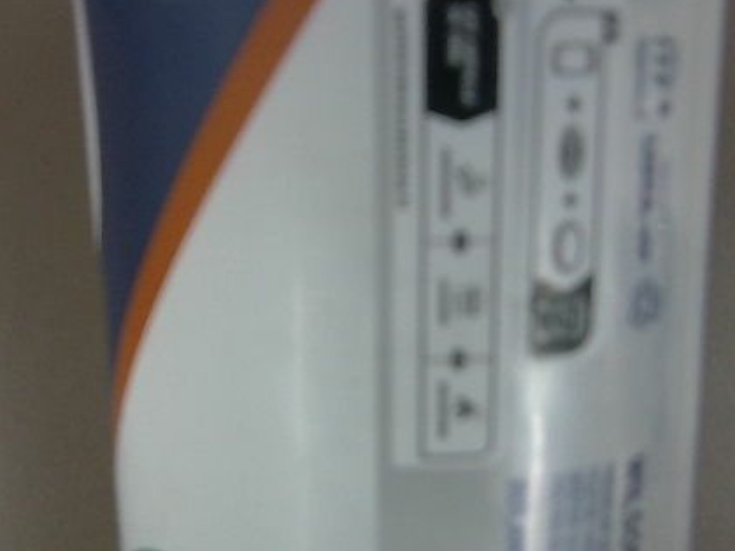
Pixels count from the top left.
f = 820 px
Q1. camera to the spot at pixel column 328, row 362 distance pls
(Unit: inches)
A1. I'd say 2.8 inches.

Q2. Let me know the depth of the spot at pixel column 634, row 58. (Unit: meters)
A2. Looks like 0.070 meters.

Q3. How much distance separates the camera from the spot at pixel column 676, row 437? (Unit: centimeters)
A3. It's roughly 9.2 centimeters from the lens.

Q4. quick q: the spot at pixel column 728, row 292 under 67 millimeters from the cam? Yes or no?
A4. No.

